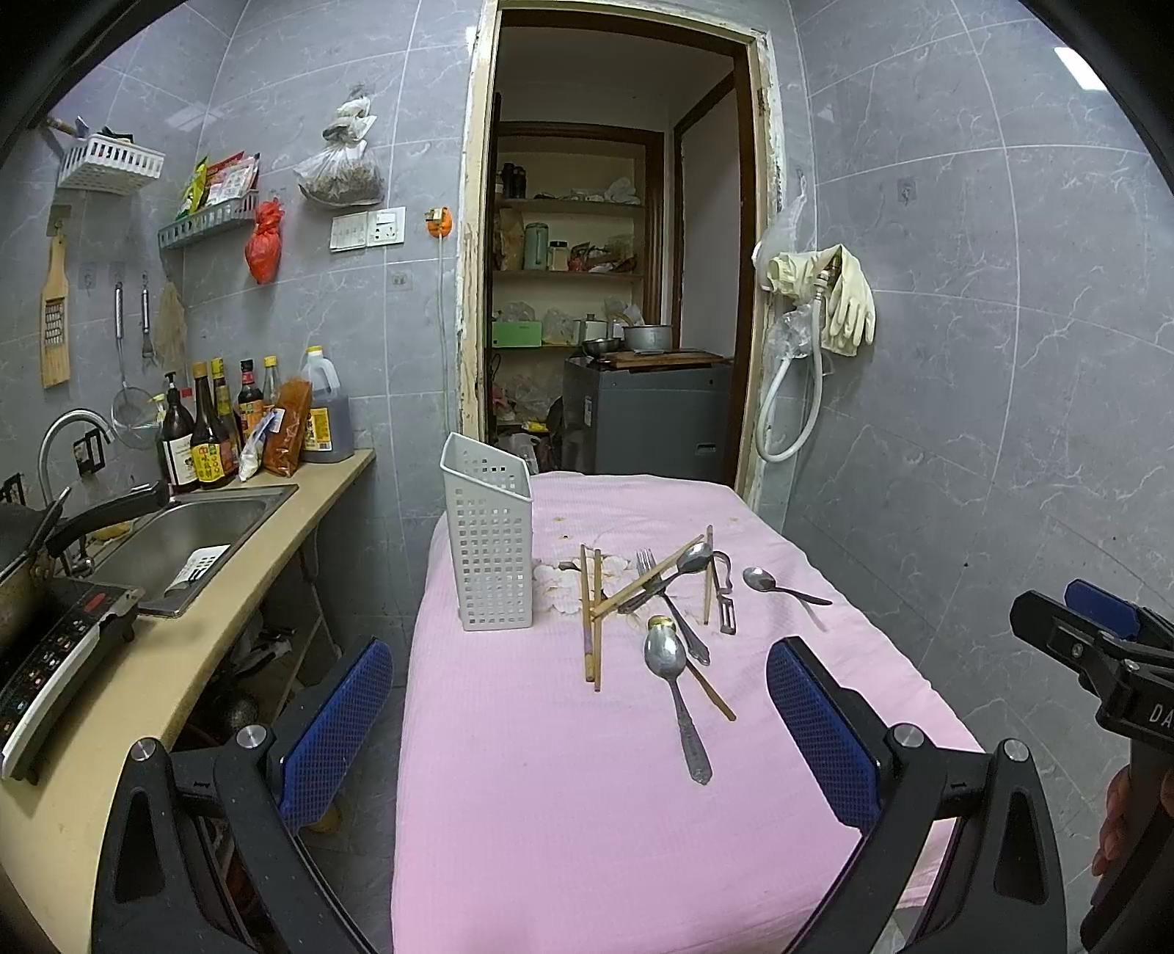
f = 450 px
which nearer the fork near <646, 561> or the large spoon near <662, 647> = The large spoon.
estimated width of the white perforated utensil holder near <503, 581> = 7.2 centimetres.
the small spoon near <756, 577> distance from the fork near <646, 561> = 13.8 centimetres.
the white perforated utensil holder near <503, 581> longest dimension = 19.0 centimetres.
the white perforated utensil holder near <503, 581> vs the small spoon near <756, 577> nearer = The white perforated utensil holder.
